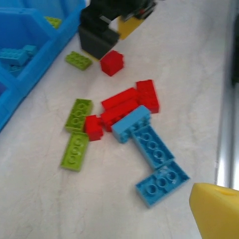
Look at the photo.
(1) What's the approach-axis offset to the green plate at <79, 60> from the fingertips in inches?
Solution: It's 15.4 inches.
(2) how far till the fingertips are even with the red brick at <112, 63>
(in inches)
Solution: 12.9 inches in the pointing direction.
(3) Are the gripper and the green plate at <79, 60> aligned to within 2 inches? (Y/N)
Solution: Y
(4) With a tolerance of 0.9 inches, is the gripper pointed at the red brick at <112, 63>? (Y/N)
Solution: N
